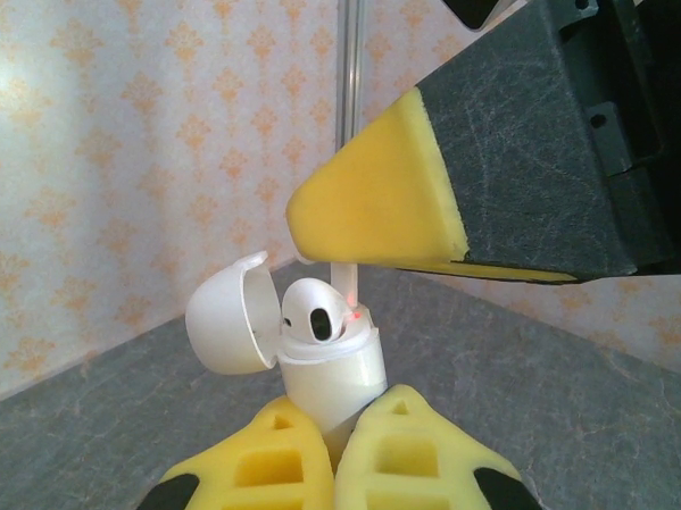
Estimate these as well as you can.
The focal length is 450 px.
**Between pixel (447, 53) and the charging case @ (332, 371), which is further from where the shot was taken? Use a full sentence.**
Of the pair the charging case @ (332, 371) and pixel (447, 53), the one farther out is pixel (447, 53).

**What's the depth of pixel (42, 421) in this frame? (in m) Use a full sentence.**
The distance between the lens and pixel (42, 421) is 0.521 metres.

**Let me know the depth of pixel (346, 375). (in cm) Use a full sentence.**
Measured from the camera, pixel (346, 375) is 8.0 centimetres away.

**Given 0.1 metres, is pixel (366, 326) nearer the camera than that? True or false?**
True.

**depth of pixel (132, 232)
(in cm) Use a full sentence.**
From the viewpoint of this photo, pixel (132, 232) is 64.0 centimetres away.

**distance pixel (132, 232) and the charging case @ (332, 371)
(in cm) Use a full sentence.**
Pixel (132, 232) and the charging case @ (332, 371) sit about 63.8 centimetres from each other.

